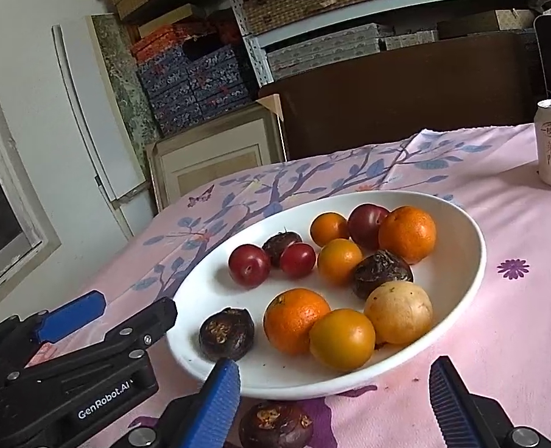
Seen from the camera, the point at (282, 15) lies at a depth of 1.112 m.
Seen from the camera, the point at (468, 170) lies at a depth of 0.417 m.
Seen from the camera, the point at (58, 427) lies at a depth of 0.108 m.
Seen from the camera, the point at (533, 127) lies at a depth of 0.459 m.
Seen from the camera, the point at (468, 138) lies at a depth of 0.507 m.
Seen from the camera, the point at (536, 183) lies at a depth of 0.335 m.
